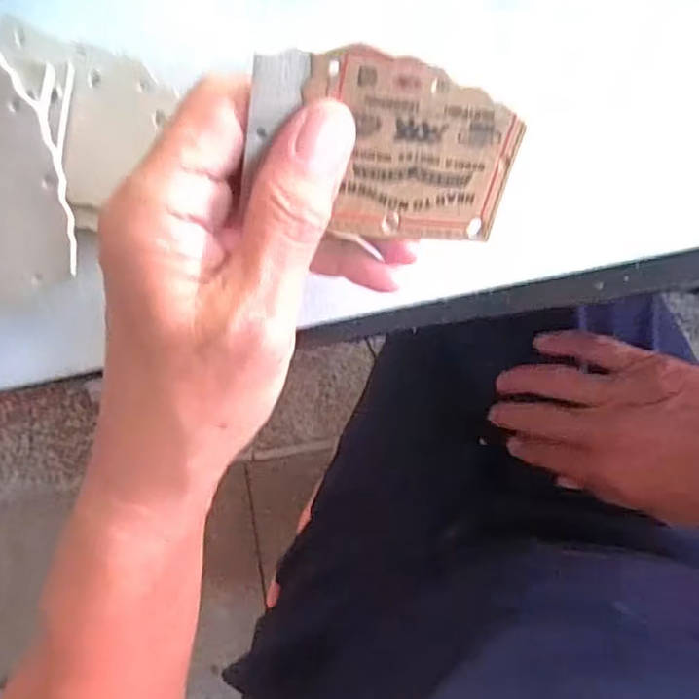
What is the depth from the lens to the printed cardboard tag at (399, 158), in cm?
18.5
